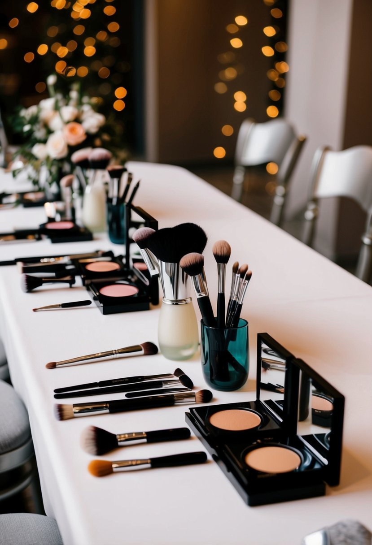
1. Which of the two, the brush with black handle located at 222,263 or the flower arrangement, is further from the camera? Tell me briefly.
The flower arrangement, I'd say.
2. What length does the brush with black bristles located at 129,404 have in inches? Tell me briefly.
Estimated 6.6 inches.
